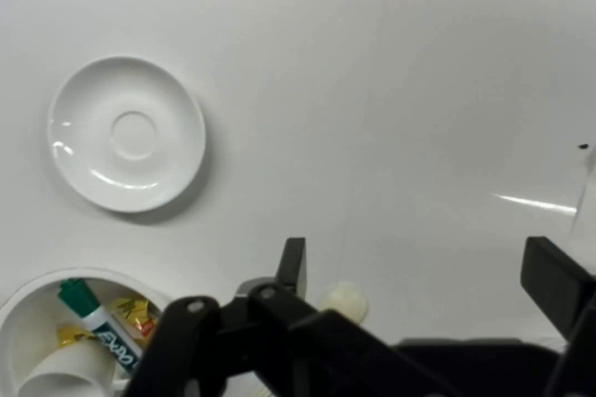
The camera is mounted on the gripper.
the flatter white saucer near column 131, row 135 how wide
4.7 inches
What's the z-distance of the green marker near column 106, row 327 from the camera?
12.4 inches
